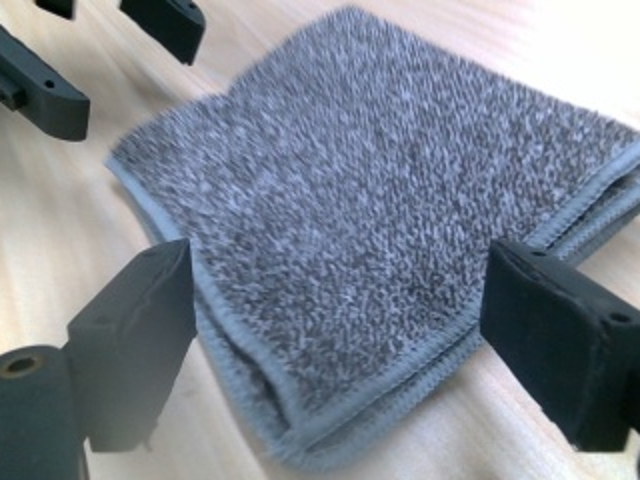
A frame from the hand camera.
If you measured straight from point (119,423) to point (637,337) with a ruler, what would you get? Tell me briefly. The real-world distance between point (119,423) and point (637,337) is approximately 0.077 m.
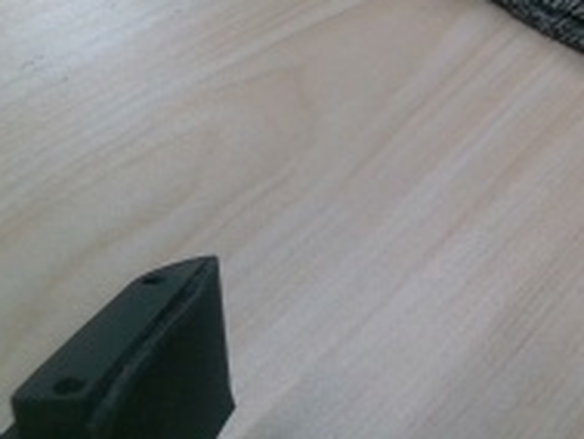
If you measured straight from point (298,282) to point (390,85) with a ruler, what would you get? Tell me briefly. The real-world distance between point (298,282) and point (390,85) is approximately 0.065 m.
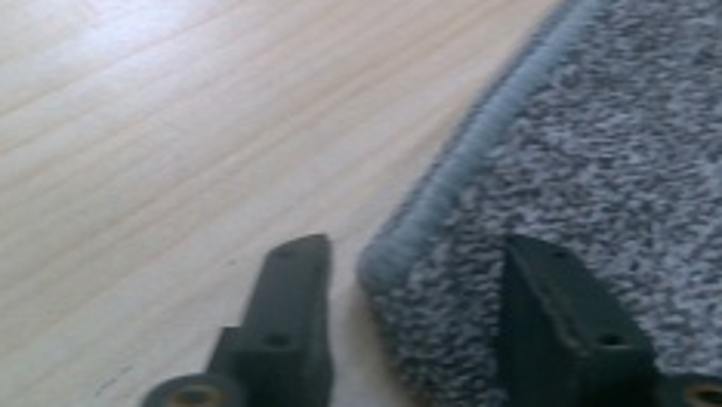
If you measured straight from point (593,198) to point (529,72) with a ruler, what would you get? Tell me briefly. The real-world distance between point (593,198) and point (529,72) is approximately 0.036 m.
